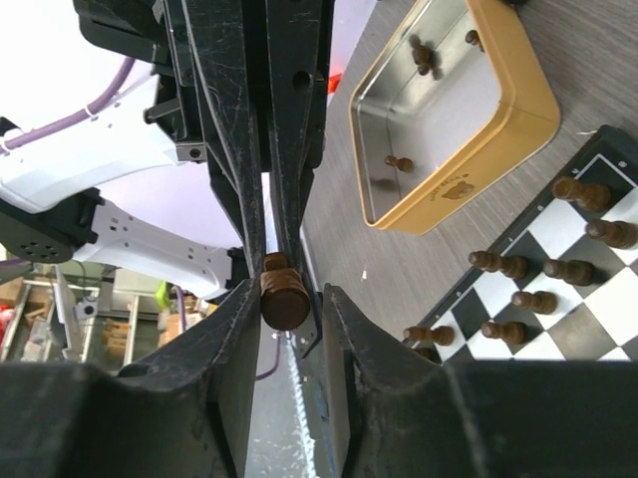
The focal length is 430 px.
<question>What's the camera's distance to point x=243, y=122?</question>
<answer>Roughly 16.9 centimeters.</answer>
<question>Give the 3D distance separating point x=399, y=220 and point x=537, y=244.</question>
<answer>Roughly 13.2 centimeters.</answer>
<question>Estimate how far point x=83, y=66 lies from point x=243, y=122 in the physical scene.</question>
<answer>Roughly 65.3 centimeters.</answer>
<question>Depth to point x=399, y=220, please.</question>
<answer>Roughly 40.7 centimeters.</answer>
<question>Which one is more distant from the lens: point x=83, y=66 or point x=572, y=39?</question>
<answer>Point x=83, y=66.</answer>
